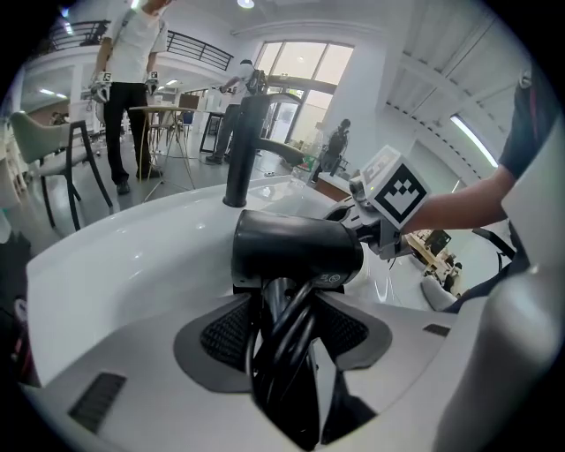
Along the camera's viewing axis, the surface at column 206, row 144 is 206.5cm out.
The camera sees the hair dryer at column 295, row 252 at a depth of 10.5cm.
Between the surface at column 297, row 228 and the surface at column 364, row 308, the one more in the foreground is the surface at column 364, row 308.
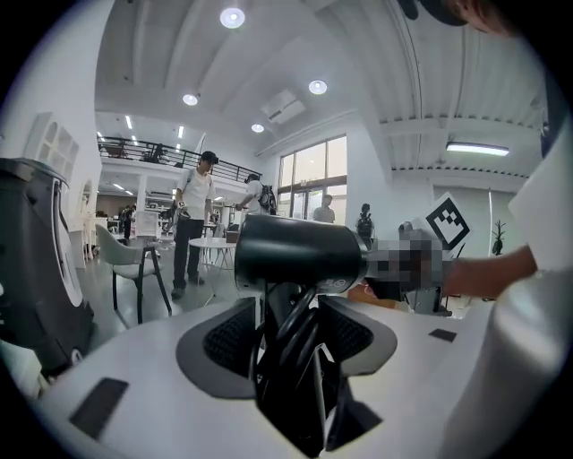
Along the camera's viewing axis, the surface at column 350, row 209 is 351.0cm out.
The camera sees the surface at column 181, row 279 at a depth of 129.6cm.
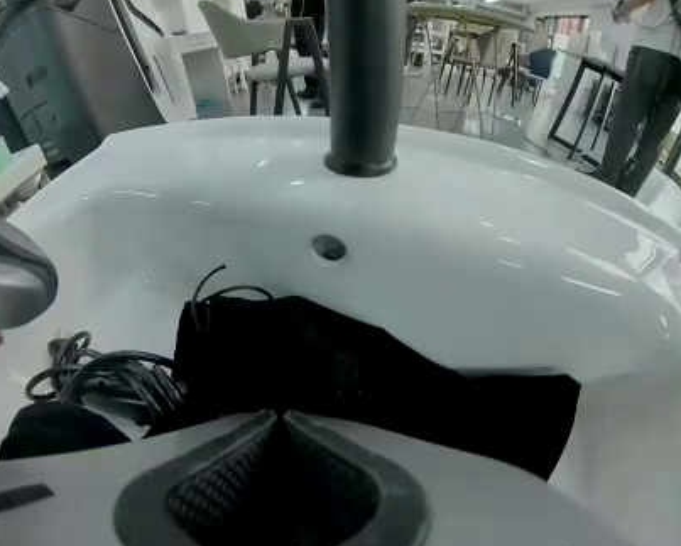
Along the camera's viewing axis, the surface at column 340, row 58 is 10.8cm out.
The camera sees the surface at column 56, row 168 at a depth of 58.4cm.
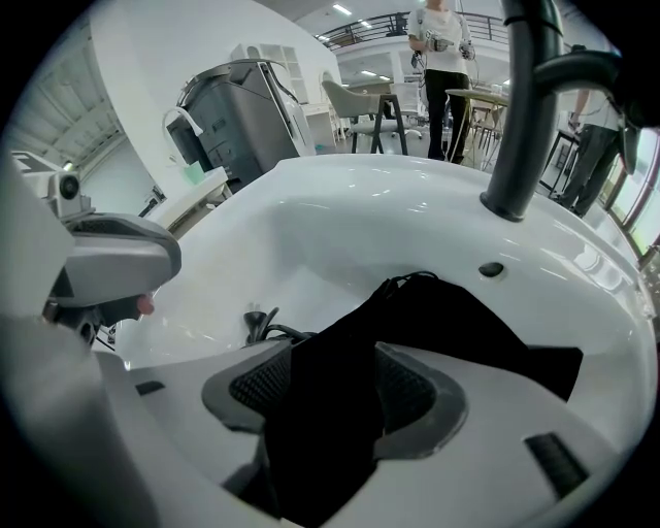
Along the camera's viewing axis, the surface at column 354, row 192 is 14.9cm out.
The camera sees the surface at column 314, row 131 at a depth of 203.7cm.
